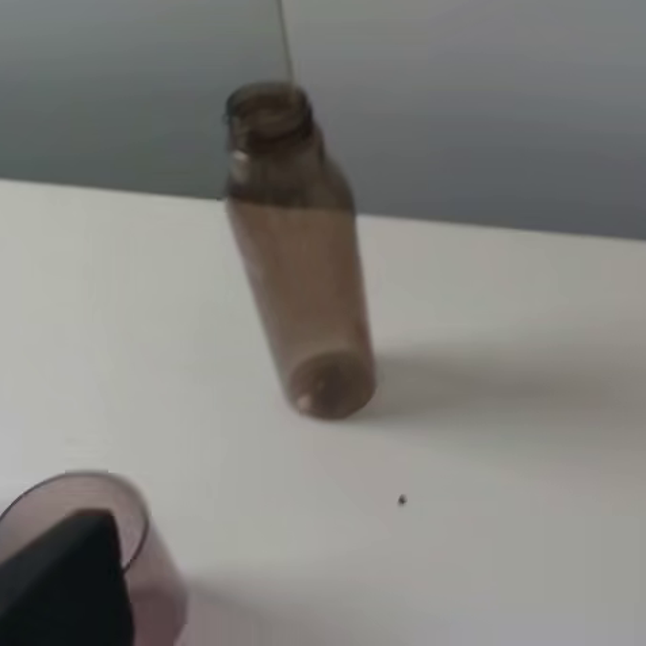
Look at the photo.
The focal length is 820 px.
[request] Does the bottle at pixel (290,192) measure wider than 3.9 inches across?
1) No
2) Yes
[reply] 1) No
